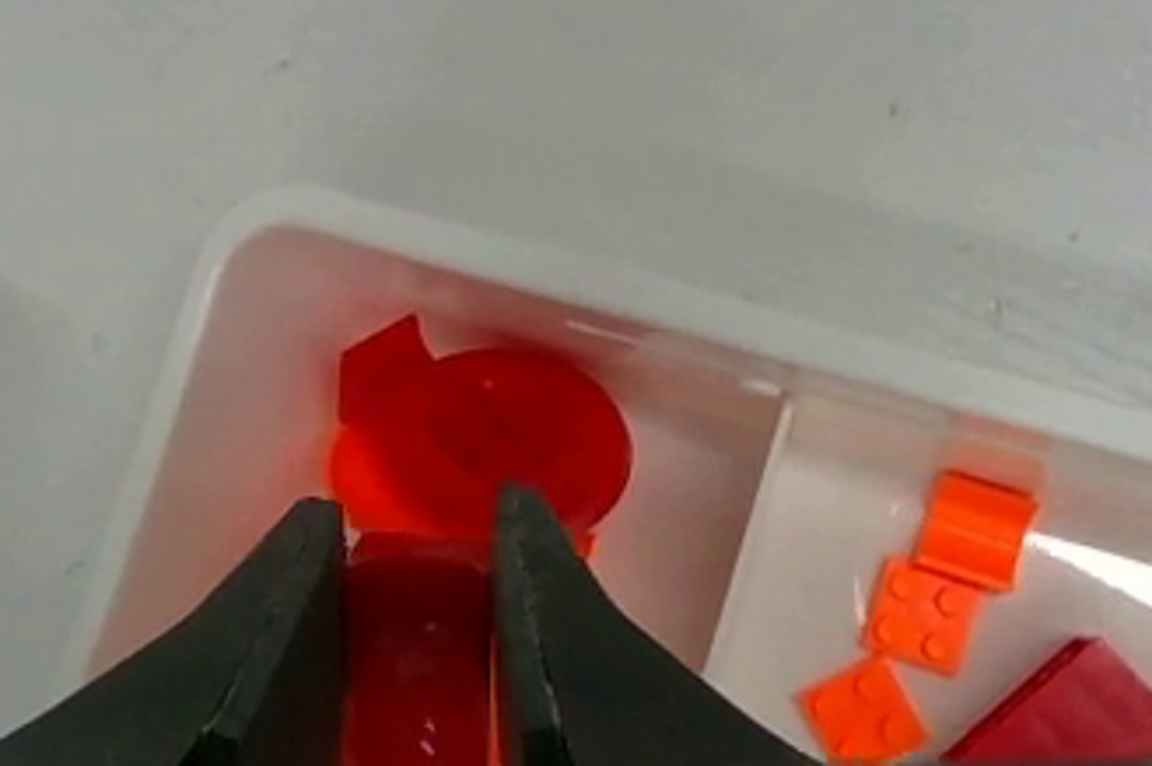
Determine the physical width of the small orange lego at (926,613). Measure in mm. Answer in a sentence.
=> The physical width of the small orange lego at (926,613) comes out to 16mm.
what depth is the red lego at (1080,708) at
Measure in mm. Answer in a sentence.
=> The image puts the red lego at (1080,708) at a depth of 212mm.
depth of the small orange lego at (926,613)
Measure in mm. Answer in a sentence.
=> The range from the camera to the small orange lego at (926,613) is 233mm.
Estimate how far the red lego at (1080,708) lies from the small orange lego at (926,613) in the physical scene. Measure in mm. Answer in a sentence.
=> In the real scene, the small orange lego at (926,613) and the red lego at (1080,708) are separated by 29mm, point to point.
